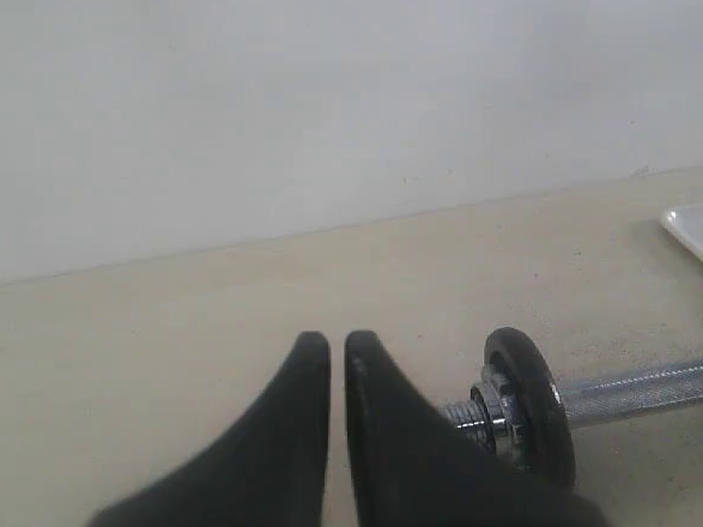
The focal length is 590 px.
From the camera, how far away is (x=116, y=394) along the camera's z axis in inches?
18.53

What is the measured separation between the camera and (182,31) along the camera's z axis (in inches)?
21.72

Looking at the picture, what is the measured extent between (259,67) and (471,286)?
0.983 feet

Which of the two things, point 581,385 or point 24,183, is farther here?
point 24,183

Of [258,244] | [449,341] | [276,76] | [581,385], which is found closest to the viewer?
[581,385]

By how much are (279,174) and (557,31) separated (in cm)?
32.8

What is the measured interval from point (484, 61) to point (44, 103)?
44.4 centimetres

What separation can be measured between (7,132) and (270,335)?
0.33 metres

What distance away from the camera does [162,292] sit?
2.018 ft

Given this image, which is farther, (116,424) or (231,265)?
(231,265)

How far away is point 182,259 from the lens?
26.70 inches

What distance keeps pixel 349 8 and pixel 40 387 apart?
1.442 ft

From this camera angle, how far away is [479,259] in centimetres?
60.5

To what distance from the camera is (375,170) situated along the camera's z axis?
0.66 m

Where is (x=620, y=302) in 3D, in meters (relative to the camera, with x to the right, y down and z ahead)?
(0.228, 0.033, 0.511)

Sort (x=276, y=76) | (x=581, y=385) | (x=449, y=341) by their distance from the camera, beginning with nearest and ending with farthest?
1. (x=581, y=385)
2. (x=449, y=341)
3. (x=276, y=76)

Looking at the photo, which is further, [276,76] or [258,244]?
[258,244]

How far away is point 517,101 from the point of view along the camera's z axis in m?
0.65

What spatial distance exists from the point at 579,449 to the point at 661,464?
4.5cm

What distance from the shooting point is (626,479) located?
350 mm

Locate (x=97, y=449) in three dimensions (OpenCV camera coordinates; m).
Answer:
(-0.178, 0.130, 0.419)

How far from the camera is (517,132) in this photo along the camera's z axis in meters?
0.67

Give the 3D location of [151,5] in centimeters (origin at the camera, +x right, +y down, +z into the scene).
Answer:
(-18.5, -23.9, 53.6)
